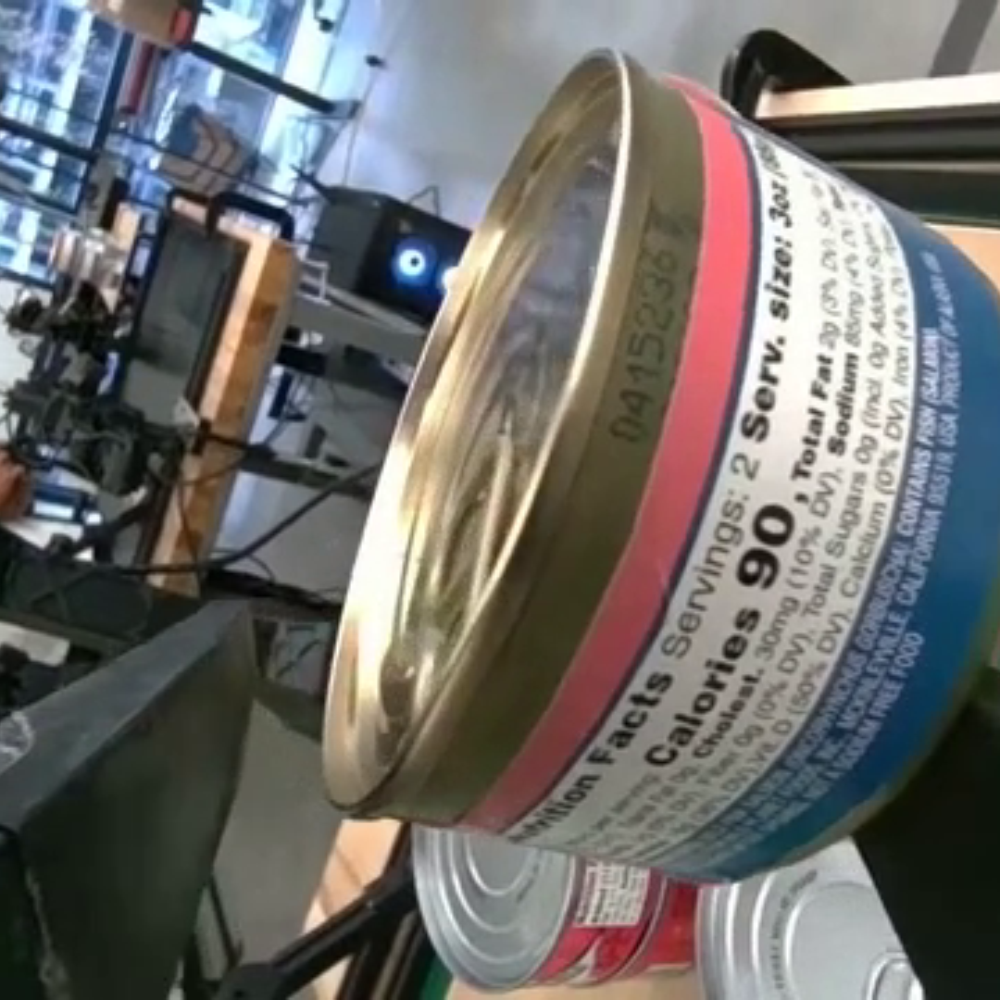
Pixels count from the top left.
Straight-line range from the fingertips to the tilted gold-lidded tin at 690,476: 5 cm.
